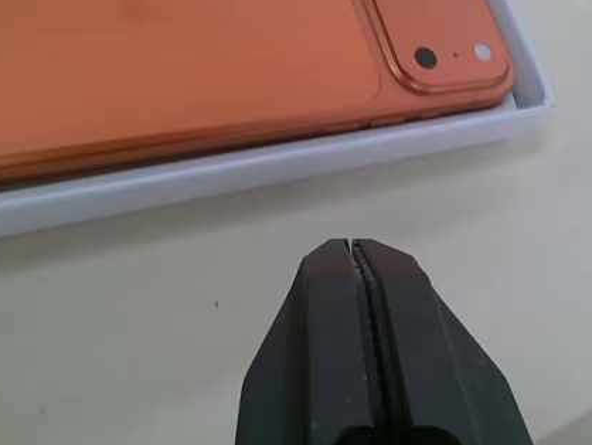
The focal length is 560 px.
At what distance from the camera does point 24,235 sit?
134 mm

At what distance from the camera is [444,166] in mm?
175

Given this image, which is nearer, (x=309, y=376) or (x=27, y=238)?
(x=309, y=376)

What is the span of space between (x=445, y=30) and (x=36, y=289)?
0.134m

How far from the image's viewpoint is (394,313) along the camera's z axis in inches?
2.77

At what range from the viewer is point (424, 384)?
61mm

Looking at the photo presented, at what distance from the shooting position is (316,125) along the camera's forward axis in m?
0.148

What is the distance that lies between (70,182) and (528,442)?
108 millimetres

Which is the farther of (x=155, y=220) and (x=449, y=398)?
(x=155, y=220)

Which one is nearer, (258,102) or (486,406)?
(486,406)

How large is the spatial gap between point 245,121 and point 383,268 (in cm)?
7.1

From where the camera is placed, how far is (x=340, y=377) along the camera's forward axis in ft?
0.204

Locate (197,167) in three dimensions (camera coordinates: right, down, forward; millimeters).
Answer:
(-24, -13, 137)

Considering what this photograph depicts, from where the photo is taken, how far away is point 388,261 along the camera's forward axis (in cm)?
8.4

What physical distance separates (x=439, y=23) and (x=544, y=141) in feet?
0.191

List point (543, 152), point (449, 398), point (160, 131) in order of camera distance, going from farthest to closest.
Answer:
point (543, 152)
point (160, 131)
point (449, 398)

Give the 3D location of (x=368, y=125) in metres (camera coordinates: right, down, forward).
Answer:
(0.021, -0.027, 0.157)

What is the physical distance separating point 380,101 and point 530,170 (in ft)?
0.214

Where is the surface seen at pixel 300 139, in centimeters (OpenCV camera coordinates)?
(0.1, -2.2, 14.9)

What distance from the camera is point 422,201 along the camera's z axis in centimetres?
16.9

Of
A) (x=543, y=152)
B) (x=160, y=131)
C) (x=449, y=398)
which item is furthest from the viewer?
(x=543, y=152)

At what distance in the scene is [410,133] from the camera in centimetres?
16.1

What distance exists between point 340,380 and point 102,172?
9.0 centimetres
